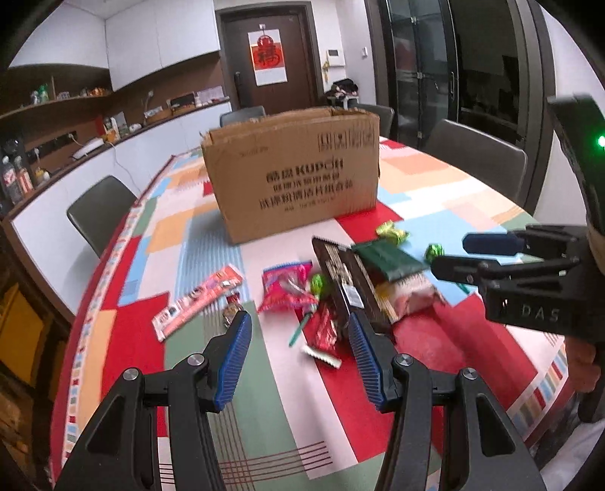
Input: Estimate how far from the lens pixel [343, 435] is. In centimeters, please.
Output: 13.2 cm.
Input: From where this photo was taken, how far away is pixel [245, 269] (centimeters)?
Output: 28.5 cm.
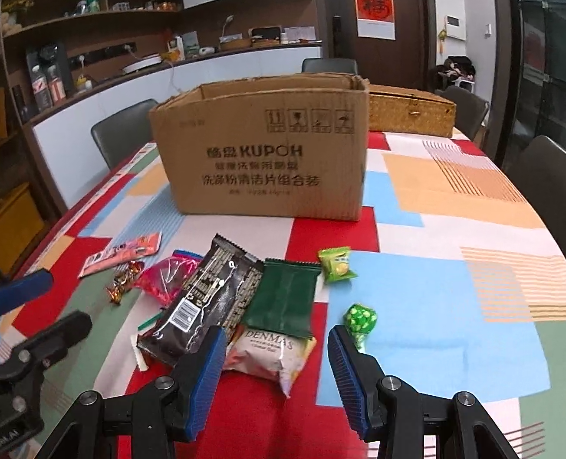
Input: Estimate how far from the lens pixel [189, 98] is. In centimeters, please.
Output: 33.1 cm.
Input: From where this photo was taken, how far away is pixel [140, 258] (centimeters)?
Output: 28.5 cm.
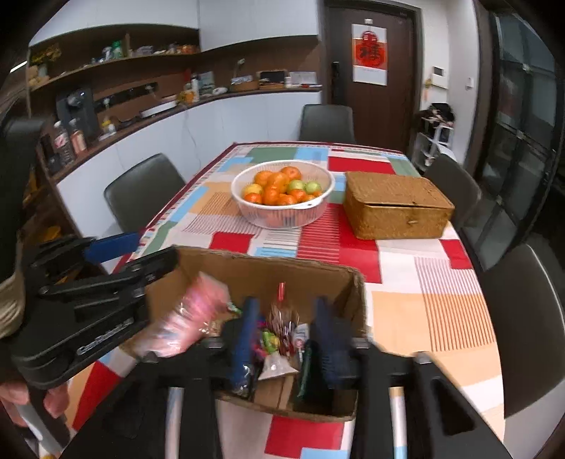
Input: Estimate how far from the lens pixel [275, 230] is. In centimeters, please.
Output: 49.9 cm.
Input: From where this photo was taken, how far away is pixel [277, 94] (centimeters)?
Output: 149.8 cm.
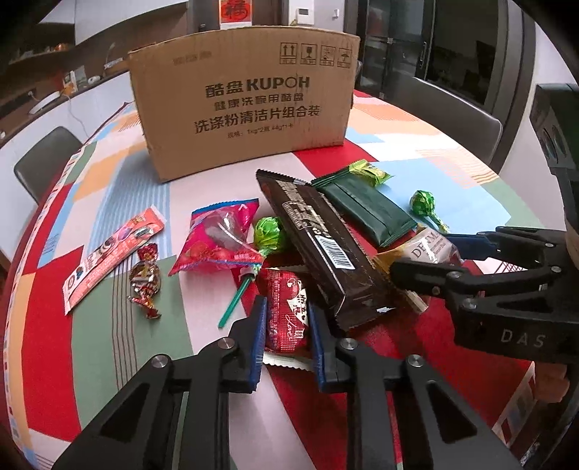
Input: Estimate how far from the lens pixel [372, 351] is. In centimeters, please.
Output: 7.0 cm.
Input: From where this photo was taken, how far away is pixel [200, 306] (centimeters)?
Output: 12.8 cm.
